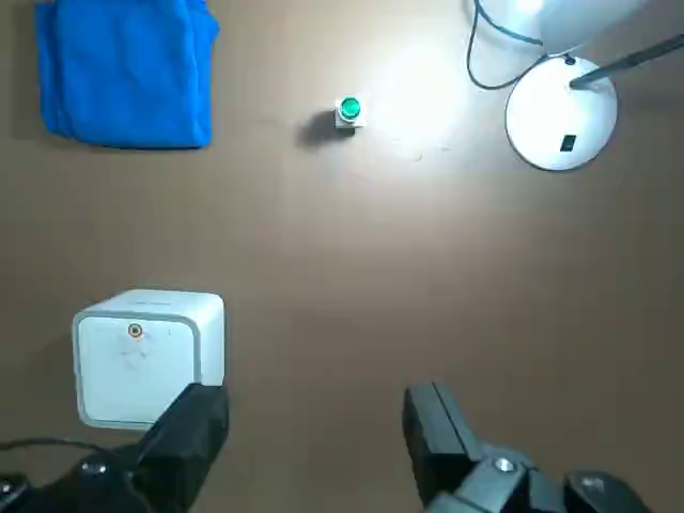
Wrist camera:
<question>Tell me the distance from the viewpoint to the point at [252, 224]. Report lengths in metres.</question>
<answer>I'd say 0.56 m.</answer>
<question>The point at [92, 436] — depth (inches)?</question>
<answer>I'd say 25 in.</answer>
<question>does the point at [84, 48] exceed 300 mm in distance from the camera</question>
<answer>yes</answer>
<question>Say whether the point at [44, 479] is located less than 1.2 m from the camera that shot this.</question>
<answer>yes</answer>
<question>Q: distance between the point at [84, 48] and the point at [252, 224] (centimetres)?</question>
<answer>~29 cm</answer>
